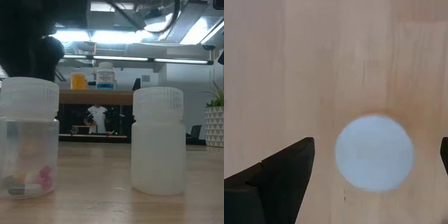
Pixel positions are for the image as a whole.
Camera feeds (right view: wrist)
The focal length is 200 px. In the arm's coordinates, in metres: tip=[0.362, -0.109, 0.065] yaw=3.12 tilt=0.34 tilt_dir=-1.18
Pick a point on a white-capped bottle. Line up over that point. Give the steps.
White-capped bottle: pixel (374, 152)
Where the gripper would land: (377, 146)
Error right in the image ≈ -0.001 m
Error up in the image ≈ -0.003 m
Image right, in the arm's axes = (cos(yaw), sin(yaw)) = (cos(3.12), sin(3.12)) = (-1.000, 0.022)
Image up, in the arm's axes = (-sin(yaw), cos(yaw)) = (-0.022, -1.000)
Move = error right × image right + error up × image up = -0.001 × (-1.000, 0.022) + (-0.003) × (-0.022, -1.000) = (0.001, 0.003) m
New position = tip + move = (0.362, -0.109) + (0.001, 0.003) = (0.363, -0.106) m
Distance to move = √(0.001² + 0.003²) = 0.003 m
Lined up before the move (within 0.02 m)? 0.003 < 0.02, so yes
